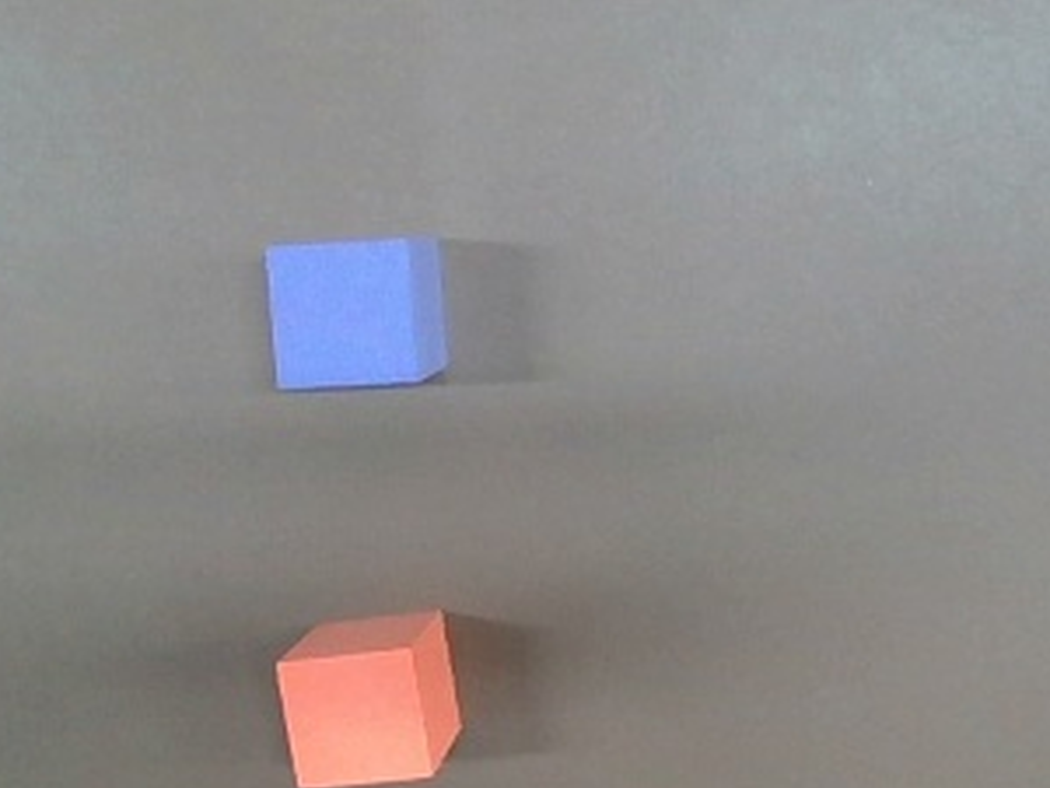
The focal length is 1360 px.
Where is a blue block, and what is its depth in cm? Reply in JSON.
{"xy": [355, 306], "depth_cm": 56.2}
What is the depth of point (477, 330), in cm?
62.8
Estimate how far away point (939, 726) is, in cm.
65.2
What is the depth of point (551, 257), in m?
0.620
